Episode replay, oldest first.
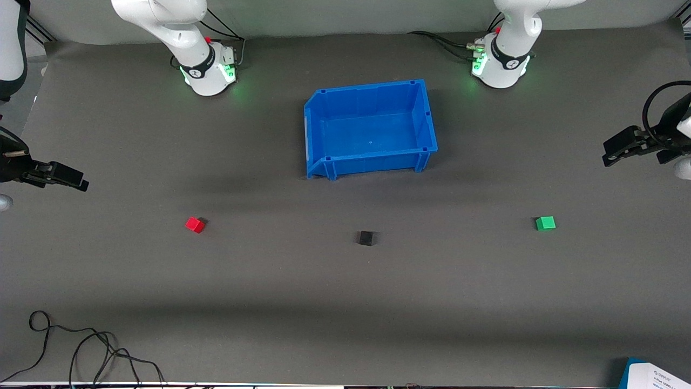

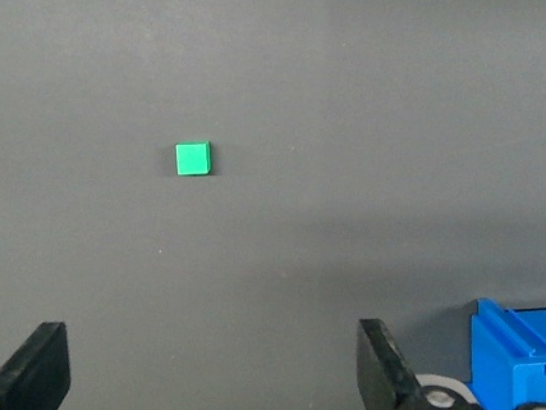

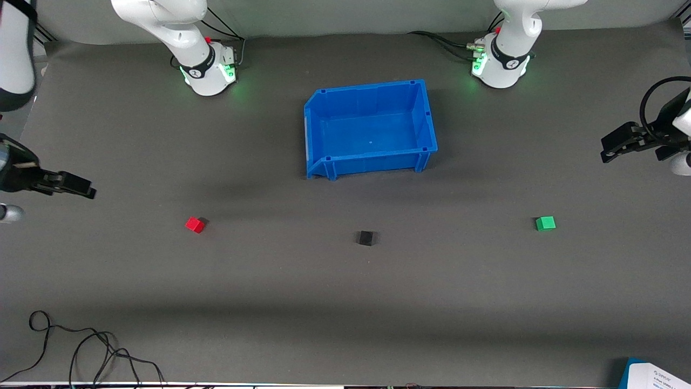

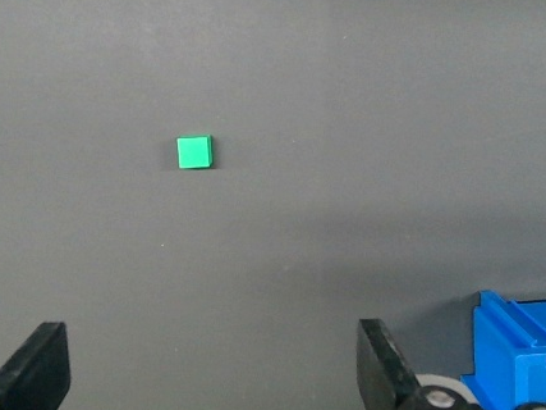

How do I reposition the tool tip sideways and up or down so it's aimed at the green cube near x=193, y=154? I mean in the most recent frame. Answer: Just 5.1 cm to the left and 3.9 cm up.
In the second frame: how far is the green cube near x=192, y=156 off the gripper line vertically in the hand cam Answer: I'd say 3.6 cm up.
